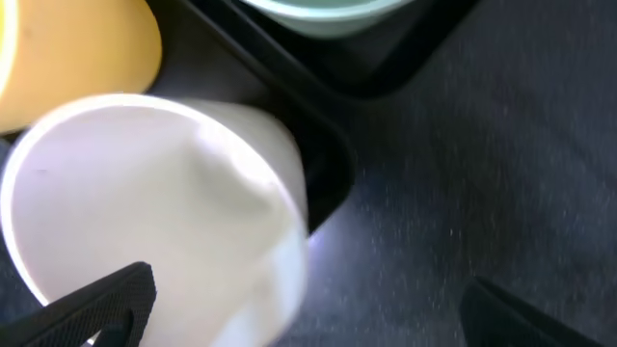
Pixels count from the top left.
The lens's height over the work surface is 16 cm.
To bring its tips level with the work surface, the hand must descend 7 cm.
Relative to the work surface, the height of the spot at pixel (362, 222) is 0 cm.
